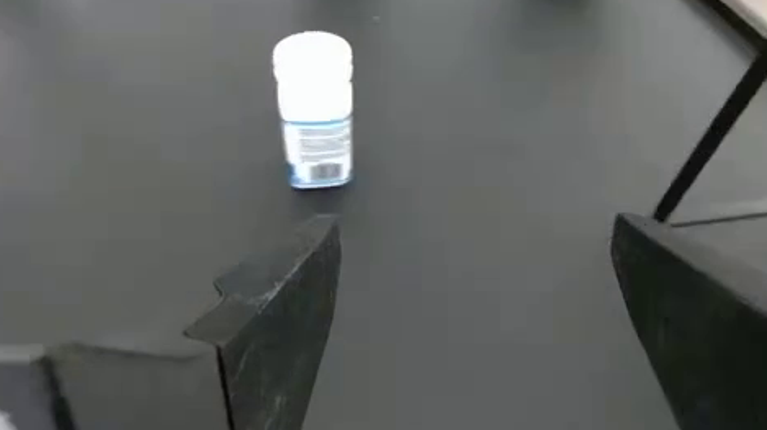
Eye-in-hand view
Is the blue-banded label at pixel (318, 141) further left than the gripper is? yes
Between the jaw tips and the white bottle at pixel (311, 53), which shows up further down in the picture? In the picture, the jaw tips appear further down.
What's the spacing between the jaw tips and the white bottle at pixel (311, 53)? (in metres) Distance is 0.195 m.
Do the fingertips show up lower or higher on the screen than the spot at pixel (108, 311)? In the photo, the fingertips appear higher than the spot at pixel (108, 311).
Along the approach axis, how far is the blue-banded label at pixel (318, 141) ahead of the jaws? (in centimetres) Looks like 18.1 cm.
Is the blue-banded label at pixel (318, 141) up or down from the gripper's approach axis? Move the gripper down.
